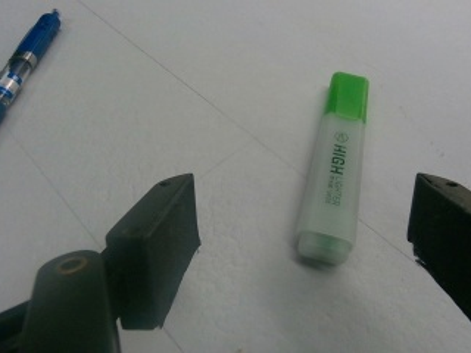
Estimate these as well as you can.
1. Set the gripper width for the green-capped highlighter at [328, 216]: how wide is it? Round it. Write numbers in words.
Two centimetres
